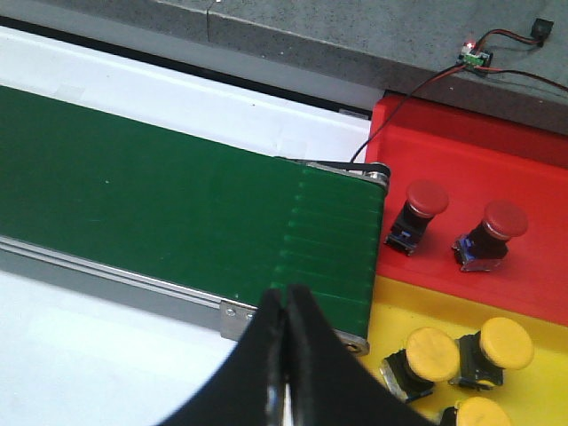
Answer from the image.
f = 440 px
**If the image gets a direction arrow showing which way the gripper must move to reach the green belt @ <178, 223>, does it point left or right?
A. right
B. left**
B.

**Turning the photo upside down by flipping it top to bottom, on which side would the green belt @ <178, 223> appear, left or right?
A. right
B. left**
B.

